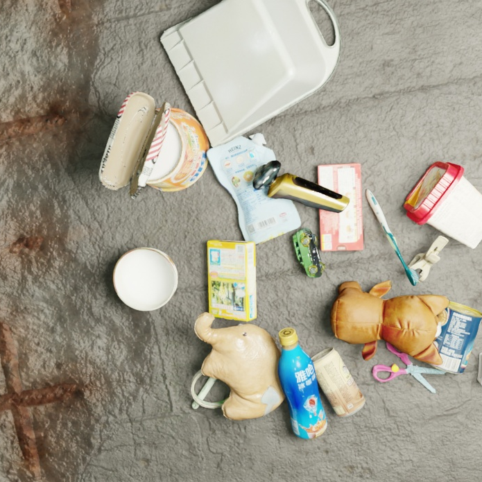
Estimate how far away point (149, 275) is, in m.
1.12
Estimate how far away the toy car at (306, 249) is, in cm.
112.8
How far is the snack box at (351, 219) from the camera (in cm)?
112.3
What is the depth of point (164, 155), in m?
1.04
